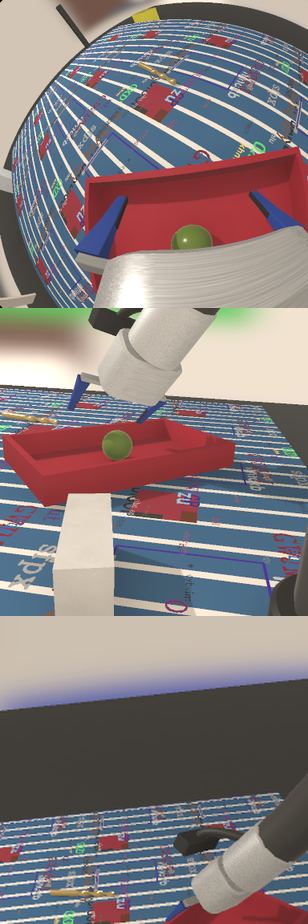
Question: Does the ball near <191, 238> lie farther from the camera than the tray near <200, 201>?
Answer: no

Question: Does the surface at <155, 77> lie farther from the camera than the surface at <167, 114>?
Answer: yes

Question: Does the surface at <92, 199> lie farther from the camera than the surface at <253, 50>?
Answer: no

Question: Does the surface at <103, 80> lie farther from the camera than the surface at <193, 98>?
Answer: yes

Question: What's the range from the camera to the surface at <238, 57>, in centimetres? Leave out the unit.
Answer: 19.6

